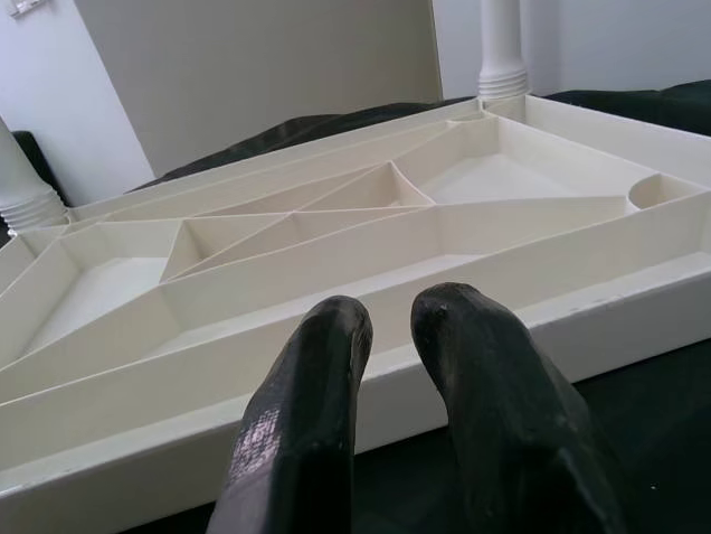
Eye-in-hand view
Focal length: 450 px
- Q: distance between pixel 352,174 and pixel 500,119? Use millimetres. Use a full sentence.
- The distance separating pixel 352,174 and pixel 500,119 is roughly 145 millimetres.
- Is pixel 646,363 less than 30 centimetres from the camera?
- yes
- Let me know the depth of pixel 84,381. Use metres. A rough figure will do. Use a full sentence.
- From where the picture was taken, pixel 84,381 is about 0.15 metres away.
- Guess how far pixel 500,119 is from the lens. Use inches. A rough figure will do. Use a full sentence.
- The camera is separated from pixel 500,119 by 14 inches.
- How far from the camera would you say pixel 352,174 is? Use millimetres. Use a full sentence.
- The z-distance from the camera to pixel 352,174 is 304 millimetres.
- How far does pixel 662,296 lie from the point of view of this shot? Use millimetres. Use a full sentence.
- In this image, the depth of pixel 662,296 is roughly 148 millimetres.
